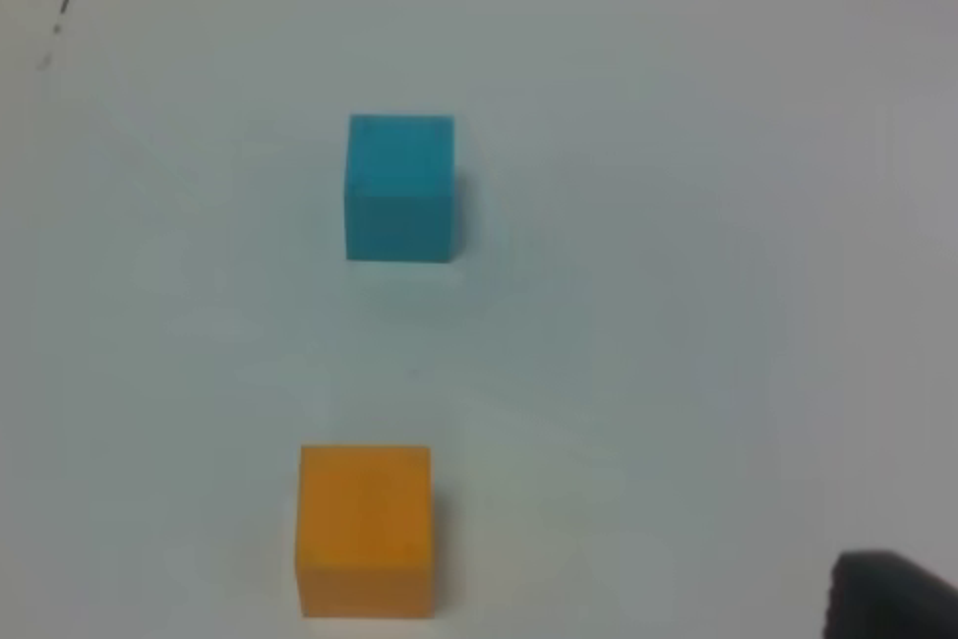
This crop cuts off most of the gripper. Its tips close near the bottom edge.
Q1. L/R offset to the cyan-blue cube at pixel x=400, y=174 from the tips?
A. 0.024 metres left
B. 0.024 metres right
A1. B. 0.024 metres right

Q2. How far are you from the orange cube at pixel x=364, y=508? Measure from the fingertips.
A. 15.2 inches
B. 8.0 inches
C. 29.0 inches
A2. B. 8.0 inches

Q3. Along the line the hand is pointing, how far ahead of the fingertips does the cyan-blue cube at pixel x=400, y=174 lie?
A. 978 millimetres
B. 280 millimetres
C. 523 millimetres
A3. B. 280 millimetres

